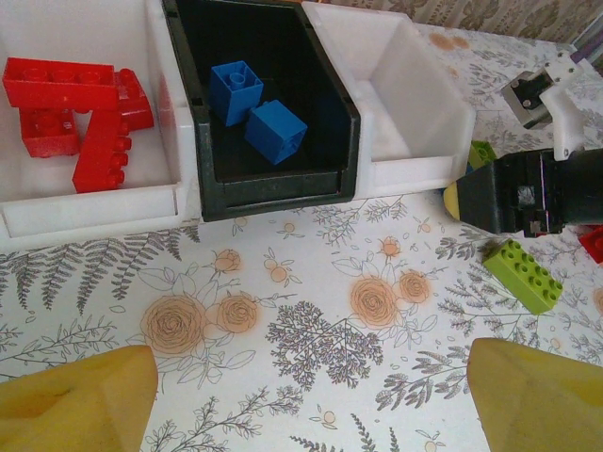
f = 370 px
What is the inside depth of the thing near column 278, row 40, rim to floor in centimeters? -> 7
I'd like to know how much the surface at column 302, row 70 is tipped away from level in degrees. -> 87
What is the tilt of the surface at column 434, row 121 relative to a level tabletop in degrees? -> 88
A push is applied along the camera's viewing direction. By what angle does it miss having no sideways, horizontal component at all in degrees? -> 34
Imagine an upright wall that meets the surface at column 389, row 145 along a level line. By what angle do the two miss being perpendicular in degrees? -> 2
